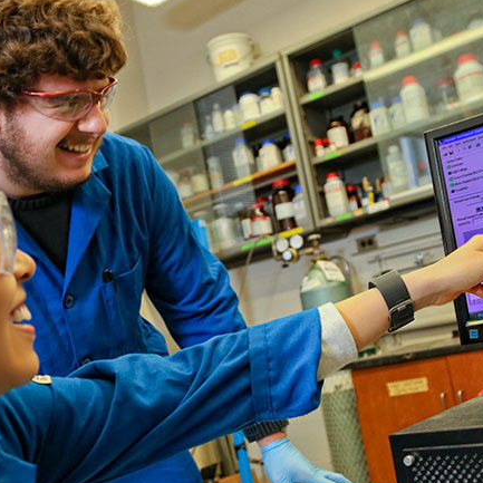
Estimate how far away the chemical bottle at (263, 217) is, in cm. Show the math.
Edges: (259, 197), (263, 237)
Actual span ~ 19.3 cm
Span in the image = sqrt((263 - 259)**2 + (237 - 197)**2) = 40 px
Focal length ~ 760 px
Depth = focal length * actual span / span in the image = 760 * 19.3 / 40 = 366.7 cm
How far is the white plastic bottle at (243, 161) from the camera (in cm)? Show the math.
Edges: (238, 139), (246, 176)
Actual span ~ 18.6 cm
Span in the image = sqrt((246 - 238)**2 + (176 - 139)**2) = 38 px
Depth = focal length * actual span / span in the image = 760 * 18.6 / 38 = 372.0 cm
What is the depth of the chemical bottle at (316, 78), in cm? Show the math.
Edges: (311, 59), (319, 91)
Actual span ~ 14.5 cm
Span in the image = sqrt((319 - 311)**2 + (91 - 59)**2) = 33 px
Depth = focal length * actual span / span in the image = 760 * 14.5 / 33 = 333.9 cm
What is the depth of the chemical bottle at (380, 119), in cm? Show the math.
Edges: (377, 100), (383, 133)
Actual span ~ 14.3 cm
Span in the image = sqrt((383 - 377)**2 + (133 - 100)**2) = 34 px
Depth = focal length * actual span / span in the image = 760 * 14.3 / 34 = 319.6 cm
